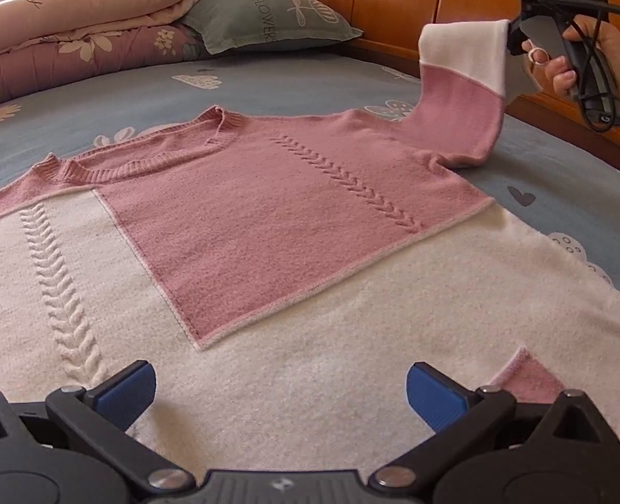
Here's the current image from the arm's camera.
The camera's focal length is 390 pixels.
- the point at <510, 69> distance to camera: 368 millimeters
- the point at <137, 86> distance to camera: 564 millimeters
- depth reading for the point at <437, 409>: 121 millimeters
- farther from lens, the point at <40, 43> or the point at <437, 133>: the point at <40, 43>
